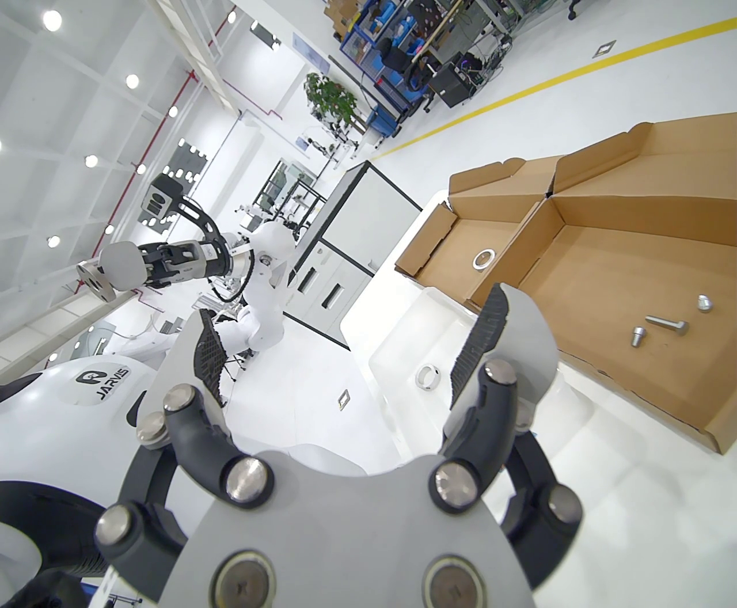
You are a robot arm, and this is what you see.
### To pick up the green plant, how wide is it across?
22.3 in

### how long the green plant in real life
39.8 in

